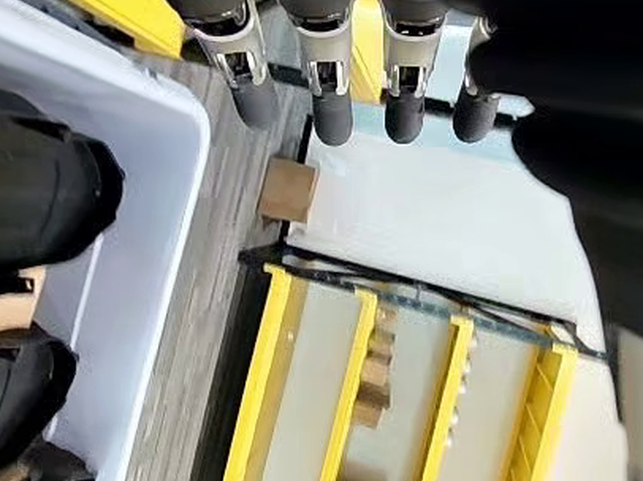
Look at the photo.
sensor-to-spot at pixel [87, 121] distance - 48.7cm
the spot at pixel [403, 339] distance from viewpoint - 156.9cm
the spot at pixel [445, 369] depth value - 154.5cm
depth reading for the spot at pixel [133, 171] - 52.0cm
closer: the spot at pixel [406, 315] or the spot at pixel [0, 200] - The spot at pixel [0, 200]
the spot at pixel [2, 209] depth (from camera) - 38.0cm
